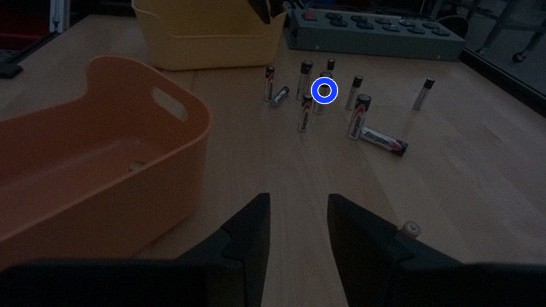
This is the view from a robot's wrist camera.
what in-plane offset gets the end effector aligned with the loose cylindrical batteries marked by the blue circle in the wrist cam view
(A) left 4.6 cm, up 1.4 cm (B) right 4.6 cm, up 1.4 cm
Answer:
B
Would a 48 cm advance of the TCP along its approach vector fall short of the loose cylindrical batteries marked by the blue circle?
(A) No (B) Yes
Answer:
A
